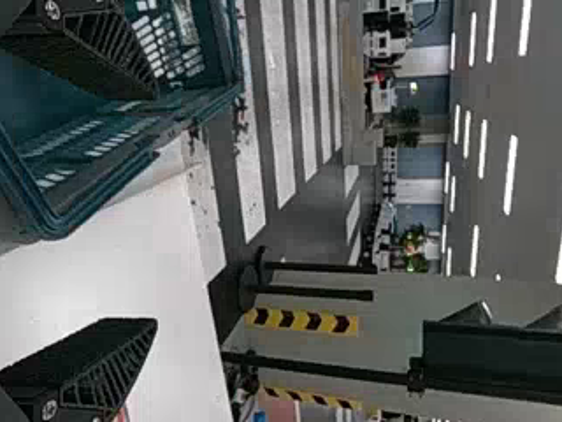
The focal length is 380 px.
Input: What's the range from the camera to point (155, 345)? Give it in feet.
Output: Somewhere near 1.8 feet.
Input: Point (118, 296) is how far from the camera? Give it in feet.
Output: Close to 1.6 feet.
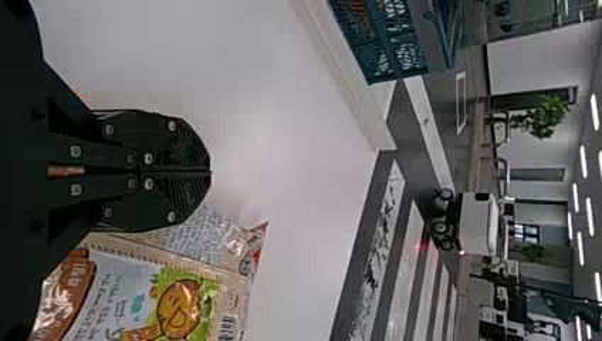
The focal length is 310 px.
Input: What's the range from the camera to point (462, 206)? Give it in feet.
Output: Somewhere near 13.4 feet.
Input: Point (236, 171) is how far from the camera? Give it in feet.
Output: Close to 1.1 feet.
